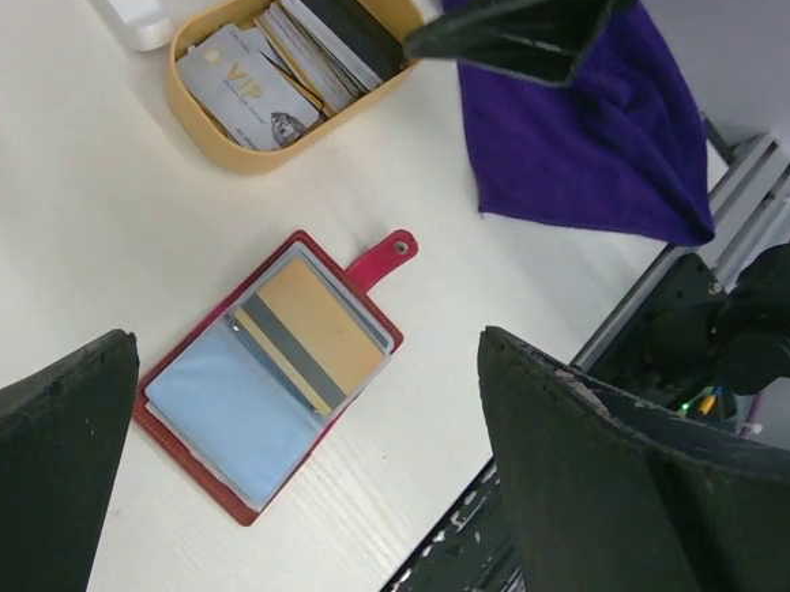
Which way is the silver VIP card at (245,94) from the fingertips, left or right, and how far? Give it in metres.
From here, 0.039 m to the left.
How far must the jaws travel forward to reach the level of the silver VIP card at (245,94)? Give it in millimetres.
Approx. 244 mm.
